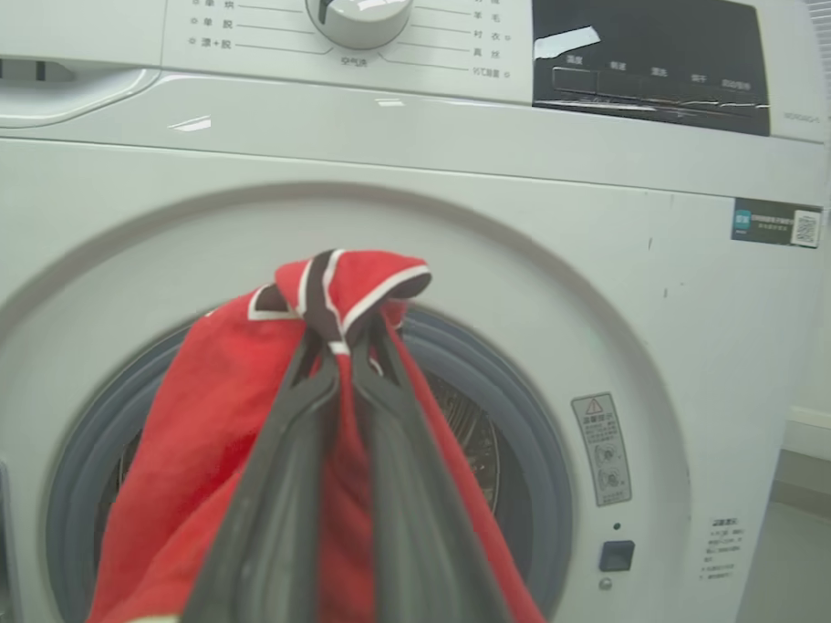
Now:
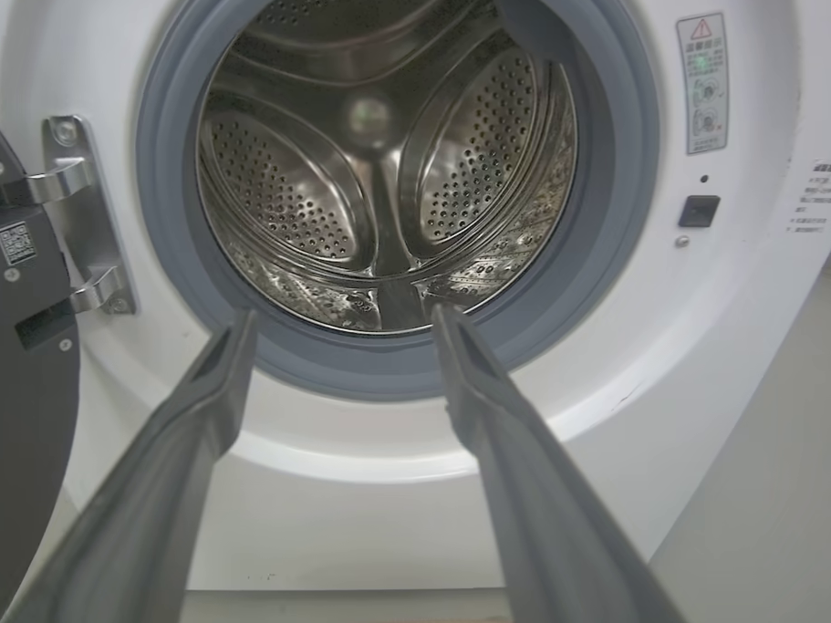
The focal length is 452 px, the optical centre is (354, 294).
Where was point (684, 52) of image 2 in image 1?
[582, 424]
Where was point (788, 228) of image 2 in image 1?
[701, 576]
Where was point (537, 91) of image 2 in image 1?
hidden
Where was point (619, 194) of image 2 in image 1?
[541, 543]
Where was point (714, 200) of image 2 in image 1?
[629, 545]
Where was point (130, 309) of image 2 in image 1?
out of view
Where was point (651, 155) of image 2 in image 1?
[566, 507]
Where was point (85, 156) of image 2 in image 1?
out of view
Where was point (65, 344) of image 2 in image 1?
out of view
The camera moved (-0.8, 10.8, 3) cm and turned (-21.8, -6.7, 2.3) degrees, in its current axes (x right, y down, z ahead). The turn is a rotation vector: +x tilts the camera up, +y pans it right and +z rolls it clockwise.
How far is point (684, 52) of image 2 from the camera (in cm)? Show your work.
Match in image 1: (582, 424)
Lens distortion: too large to triangulate
Depth by eye: about 25.2 cm
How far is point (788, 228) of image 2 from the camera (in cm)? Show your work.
Match in image 1: (701, 576)
Lens distortion: too large to triangulate
Depth by eye: about 28.5 cm
